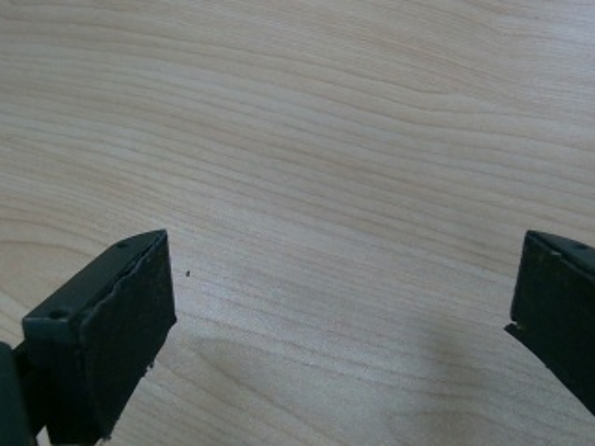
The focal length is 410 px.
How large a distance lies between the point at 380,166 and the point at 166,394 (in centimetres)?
10.2

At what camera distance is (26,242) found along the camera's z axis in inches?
5.42

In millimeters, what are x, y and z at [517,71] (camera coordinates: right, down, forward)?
(95, -65, 171)

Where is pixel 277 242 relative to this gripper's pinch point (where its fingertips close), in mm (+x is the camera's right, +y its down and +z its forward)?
(-18, 0, 23)

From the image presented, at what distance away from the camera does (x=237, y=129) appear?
0.524 feet

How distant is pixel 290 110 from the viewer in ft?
0.54

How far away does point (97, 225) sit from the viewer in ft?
0.46

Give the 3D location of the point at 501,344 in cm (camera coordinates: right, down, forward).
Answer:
(5.9, 3.5, 11.6)

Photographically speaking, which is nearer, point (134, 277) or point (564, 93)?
point (134, 277)

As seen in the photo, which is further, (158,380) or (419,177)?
(419,177)

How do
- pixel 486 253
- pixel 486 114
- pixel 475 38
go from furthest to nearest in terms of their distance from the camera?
pixel 475 38
pixel 486 114
pixel 486 253

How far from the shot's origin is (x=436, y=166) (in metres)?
0.15

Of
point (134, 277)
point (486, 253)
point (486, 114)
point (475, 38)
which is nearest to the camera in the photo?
point (134, 277)

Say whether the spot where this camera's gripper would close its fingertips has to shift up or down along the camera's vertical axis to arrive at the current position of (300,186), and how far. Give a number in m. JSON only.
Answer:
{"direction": "up", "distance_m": 0.019}

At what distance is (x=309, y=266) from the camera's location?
13.0 centimetres

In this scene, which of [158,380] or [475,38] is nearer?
[158,380]

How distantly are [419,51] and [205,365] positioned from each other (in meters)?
0.16

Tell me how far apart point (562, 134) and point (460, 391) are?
108 mm

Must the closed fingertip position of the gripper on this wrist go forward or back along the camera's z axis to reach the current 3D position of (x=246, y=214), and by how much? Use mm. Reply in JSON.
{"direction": "forward", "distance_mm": 28}

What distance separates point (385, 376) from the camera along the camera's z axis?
0.370ft

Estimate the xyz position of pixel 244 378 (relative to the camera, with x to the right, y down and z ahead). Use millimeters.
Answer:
(-15, 44, 114)

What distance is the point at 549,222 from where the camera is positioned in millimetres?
135

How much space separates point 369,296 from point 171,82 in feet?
0.40

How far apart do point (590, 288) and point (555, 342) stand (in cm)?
1.6

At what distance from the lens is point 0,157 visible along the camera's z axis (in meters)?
0.16

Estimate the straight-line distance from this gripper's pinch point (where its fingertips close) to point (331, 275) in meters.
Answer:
0.02

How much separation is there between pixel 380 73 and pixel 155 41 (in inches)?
4.11
